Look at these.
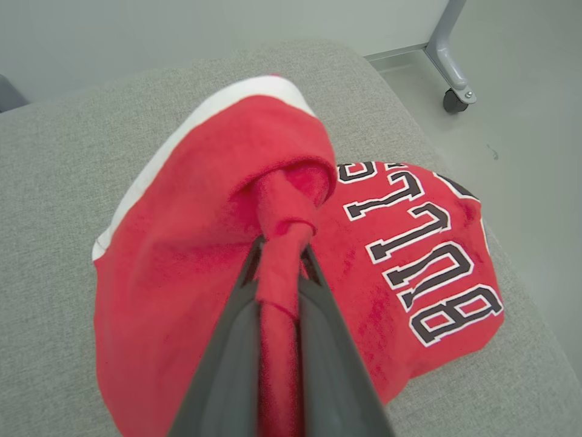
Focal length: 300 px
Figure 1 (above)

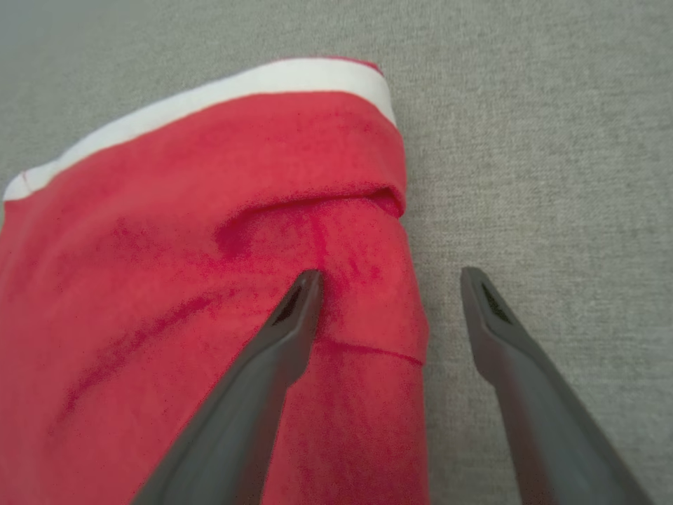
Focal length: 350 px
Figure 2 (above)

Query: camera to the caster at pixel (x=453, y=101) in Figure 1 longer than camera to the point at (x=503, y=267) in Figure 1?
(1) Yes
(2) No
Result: (1)
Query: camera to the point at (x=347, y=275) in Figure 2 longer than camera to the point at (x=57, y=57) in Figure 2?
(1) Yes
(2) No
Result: (2)
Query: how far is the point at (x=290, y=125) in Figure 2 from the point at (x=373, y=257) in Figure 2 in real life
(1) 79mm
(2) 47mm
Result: (2)
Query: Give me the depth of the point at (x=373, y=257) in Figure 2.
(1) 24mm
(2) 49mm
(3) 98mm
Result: (3)
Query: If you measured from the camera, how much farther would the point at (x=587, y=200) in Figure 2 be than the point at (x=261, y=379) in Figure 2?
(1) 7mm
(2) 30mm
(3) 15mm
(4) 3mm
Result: (2)
